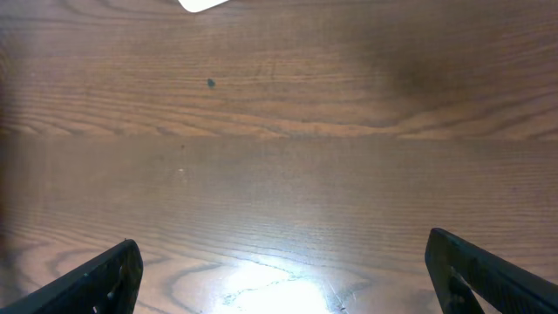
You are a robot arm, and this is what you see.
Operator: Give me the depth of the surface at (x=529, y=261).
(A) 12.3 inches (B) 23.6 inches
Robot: (A) 12.3 inches
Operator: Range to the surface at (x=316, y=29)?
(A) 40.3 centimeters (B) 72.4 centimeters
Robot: (A) 40.3 centimeters
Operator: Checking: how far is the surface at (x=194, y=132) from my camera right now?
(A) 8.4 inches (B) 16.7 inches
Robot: (B) 16.7 inches
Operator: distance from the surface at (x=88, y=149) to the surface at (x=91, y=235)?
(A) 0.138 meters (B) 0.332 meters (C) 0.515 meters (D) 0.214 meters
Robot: (A) 0.138 meters
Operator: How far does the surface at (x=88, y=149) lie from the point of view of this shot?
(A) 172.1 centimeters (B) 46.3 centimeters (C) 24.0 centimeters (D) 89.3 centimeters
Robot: (B) 46.3 centimeters
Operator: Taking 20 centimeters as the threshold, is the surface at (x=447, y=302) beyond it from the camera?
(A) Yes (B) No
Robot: (B) No
